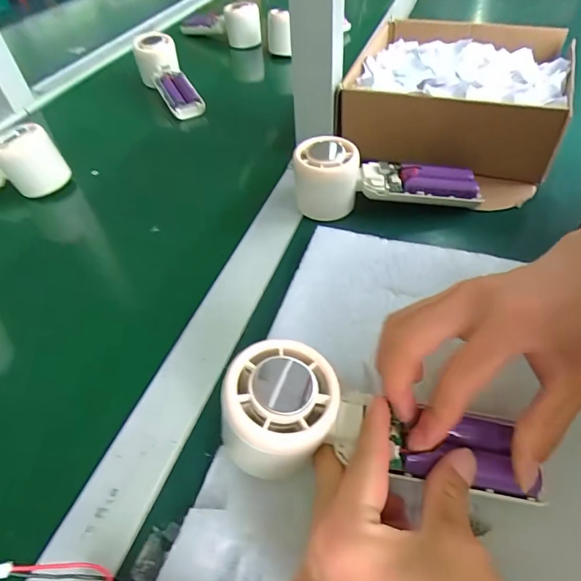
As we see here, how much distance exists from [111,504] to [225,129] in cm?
49.8

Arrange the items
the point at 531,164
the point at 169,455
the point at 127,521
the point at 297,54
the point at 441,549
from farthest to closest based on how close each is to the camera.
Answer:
the point at 297,54 → the point at 531,164 → the point at 169,455 → the point at 127,521 → the point at 441,549

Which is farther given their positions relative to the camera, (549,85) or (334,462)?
(549,85)

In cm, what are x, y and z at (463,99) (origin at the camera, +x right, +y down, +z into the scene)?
(15.1, -16.8, 36.9)

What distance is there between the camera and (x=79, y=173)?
0.680 meters

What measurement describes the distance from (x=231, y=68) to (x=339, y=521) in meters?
0.778

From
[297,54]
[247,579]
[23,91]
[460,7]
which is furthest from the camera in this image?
[460,7]

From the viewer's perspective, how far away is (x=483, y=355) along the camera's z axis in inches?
7.32

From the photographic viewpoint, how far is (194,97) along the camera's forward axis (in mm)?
542

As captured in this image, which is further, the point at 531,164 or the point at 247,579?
the point at 531,164

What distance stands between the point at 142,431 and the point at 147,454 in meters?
0.015

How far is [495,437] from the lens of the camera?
0.721 ft

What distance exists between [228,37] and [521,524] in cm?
77.3

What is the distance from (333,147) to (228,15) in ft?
1.549

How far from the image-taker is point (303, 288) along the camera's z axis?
1.043 ft

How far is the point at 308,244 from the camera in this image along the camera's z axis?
347 mm

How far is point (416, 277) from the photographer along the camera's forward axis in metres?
0.319

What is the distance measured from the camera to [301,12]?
382 millimetres

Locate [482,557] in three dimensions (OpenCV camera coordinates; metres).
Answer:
(0.069, 0.096, 0.152)

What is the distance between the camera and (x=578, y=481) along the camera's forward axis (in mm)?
219

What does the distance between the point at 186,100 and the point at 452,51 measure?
0.318m

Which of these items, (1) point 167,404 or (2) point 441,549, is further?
(1) point 167,404

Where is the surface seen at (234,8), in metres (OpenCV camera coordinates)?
(-0.090, -0.457, 0.682)
